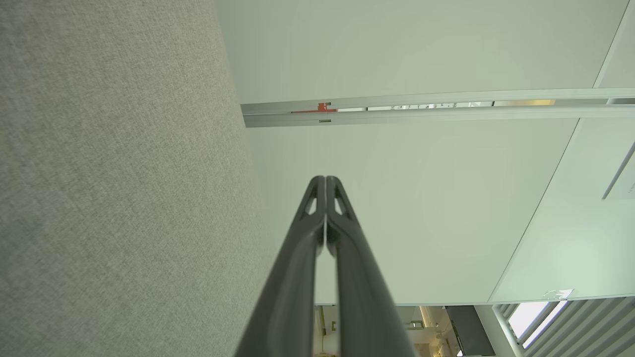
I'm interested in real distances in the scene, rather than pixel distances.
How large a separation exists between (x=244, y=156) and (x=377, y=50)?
1.475 feet

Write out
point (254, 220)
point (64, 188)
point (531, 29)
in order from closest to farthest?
point (64, 188), point (254, 220), point (531, 29)

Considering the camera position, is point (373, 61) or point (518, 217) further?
point (518, 217)

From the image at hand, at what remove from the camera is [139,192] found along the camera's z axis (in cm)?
17.6

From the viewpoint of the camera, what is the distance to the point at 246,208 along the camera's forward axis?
379mm

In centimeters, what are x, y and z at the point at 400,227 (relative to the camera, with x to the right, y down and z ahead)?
(31.9, 22.8, 92.0)

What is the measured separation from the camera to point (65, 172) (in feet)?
0.417

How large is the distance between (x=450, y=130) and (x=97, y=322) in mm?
813

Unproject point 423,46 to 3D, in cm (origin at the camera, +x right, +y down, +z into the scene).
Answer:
(26.8, -30.6, 60.0)

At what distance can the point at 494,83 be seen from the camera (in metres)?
0.636

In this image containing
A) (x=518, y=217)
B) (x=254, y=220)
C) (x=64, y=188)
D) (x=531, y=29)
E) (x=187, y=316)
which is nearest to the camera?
(x=64, y=188)

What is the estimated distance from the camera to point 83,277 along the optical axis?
13.4 centimetres

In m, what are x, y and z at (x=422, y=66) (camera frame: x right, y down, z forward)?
(0.274, -0.265, 0.622)

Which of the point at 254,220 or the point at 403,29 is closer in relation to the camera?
the point at 254,220

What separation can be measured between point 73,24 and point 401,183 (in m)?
0.817

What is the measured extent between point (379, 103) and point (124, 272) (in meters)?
0.655

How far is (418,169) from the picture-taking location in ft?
2.574

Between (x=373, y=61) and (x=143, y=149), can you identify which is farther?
(x=373, y=61)

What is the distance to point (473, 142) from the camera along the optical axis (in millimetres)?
733

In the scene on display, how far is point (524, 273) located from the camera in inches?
39.77

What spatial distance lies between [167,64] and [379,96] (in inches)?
21.97

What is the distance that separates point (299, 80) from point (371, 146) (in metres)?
0.291

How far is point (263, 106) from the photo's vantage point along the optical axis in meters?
0.704
